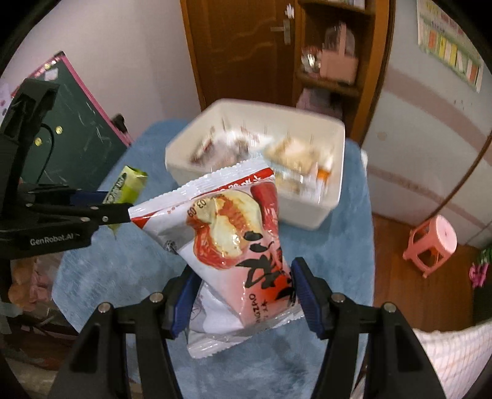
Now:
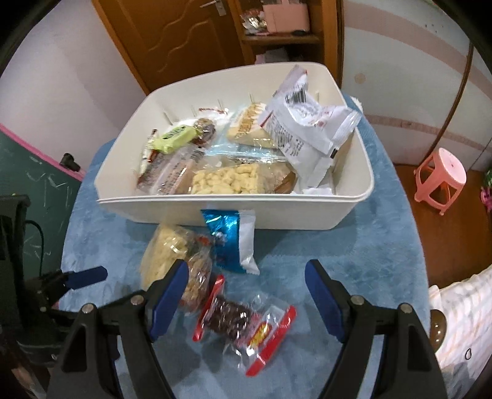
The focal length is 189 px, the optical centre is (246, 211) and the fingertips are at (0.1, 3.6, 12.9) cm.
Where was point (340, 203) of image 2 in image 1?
[316, 206]
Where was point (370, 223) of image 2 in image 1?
[339, 235]
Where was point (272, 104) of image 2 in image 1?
[300, 144]
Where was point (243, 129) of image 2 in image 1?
[277, 152]
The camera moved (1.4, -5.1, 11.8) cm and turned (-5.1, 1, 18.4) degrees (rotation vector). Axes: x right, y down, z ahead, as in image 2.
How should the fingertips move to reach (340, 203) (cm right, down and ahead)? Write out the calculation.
In image 1: (316, 206)
Lens distortion: too large to triangulate
Estimated depth ≈ 12.1 cm
Right of the camera ≈ 6.6 cm
Down from the camera ≈ -0.6 cm
Offset = (right, down, depth) - fingertips = (6.6, -0.6, 12.1) - (0.1, 3.6, 12.9) = (6.5, -4.2, -0.8) cm
Between the fingers? no
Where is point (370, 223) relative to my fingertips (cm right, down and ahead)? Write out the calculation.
In image 1: (339, 235)
Lens distortion: too large to triangulate
Estimated depth ≈ 18.3 cm
Right of the camera ≈ 14.4 cm
Down from the camera ≈ 1.4 cm
Offset = (right, down, depth) - fingertips = (14.4, 1.4, 18.3) - (0.1, 3.6, 12.9) = (14.3, -2.2, 5.4) cm
Between the fingers? no
